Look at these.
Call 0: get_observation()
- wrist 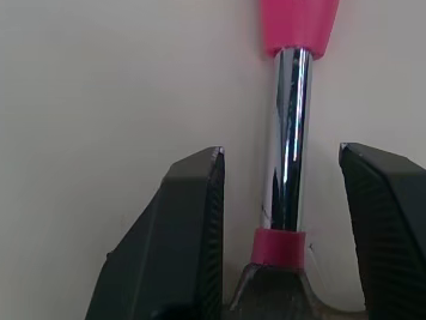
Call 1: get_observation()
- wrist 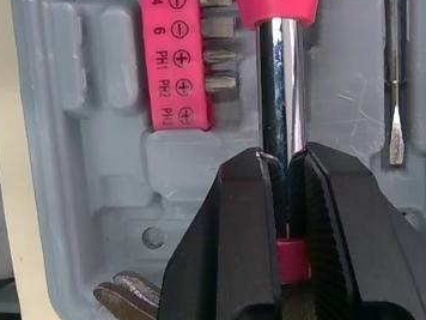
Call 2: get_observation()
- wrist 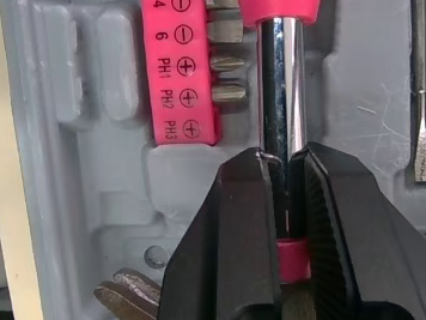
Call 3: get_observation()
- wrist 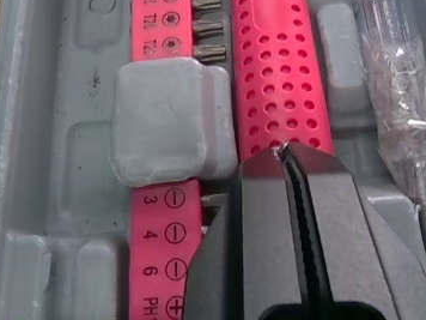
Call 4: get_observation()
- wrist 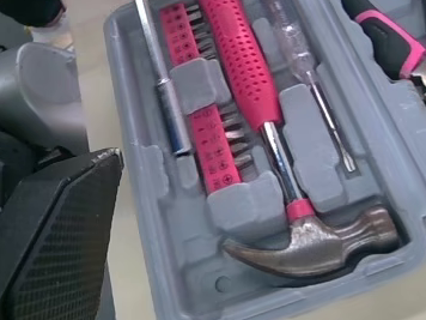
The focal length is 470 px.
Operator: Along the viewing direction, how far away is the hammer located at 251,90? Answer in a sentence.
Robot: Measured from the camera, the hammer located at 251,90 is 24.0cm away.
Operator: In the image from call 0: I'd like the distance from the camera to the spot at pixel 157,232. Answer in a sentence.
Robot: Looking through the camera, the spot at pixel 157,232 is about 6.8cm away.
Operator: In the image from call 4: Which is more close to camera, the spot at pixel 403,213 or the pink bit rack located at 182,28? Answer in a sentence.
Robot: Of the spot at pixel 403,213 and the pink bit rack located at 182,28, nearest the camera position is the spot at pixel 403,213.
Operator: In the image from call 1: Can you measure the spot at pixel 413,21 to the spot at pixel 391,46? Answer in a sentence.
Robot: Going straight from the spot at pixel 413,21 to the spot at pixel 391,46 covers 0.8cm.
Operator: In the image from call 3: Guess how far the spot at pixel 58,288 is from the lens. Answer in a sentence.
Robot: The depth of the spot at pixel 58,288 is 11.4cm.
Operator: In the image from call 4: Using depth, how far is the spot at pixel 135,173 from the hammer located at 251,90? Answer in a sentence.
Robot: A string stretched from the spot at pixel 135,173 to the hammer located at 251,90 would measure 7.2cm.
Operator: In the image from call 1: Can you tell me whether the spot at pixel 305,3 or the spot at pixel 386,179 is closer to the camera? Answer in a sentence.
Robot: Of the spot at pixel 305,3 and the spot at pixel 386,179, the shallower in depth is the spot at pixel 305,3.
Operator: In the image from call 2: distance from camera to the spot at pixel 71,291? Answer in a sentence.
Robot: The depth of the spot at pixel 71,291 is 14.0cm.
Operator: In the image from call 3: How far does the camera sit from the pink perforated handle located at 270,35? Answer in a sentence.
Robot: From the lens, the pink perforated handle located at 270,35 is about 11.6cm away.
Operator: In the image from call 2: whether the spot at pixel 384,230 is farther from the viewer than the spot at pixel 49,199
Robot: No.
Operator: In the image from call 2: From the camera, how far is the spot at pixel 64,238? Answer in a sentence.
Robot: The photo places the spot at pixel 64,238 at a depth of 13.7cm.
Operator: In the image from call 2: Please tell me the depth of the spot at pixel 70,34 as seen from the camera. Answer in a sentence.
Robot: The camera is separated from the spot at pixel 70,34 by 12.3cm.
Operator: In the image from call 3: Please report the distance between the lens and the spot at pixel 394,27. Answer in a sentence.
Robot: The distance from the camera to the spot at pixel 394,27 is 11.8cm.
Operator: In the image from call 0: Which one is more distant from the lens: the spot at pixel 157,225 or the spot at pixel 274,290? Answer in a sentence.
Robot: Between the spot at pixel 157,225 and the spot at pixel 274,290, the greater distance from the camera belongs to the spot at pixel 274,290.
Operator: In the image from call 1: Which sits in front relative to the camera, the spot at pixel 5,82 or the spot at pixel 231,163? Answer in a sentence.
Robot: Depth-wise, of the spot at pixel 5,82 and the spot at pixel 231,163, the nearer is the spot at pixel 231,163.
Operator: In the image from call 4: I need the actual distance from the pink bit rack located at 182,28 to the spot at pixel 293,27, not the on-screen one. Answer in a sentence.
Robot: The direct distance between the pink bit rack located at 182,28 and the spot at pixel 293,27 works out to 6.6cm.
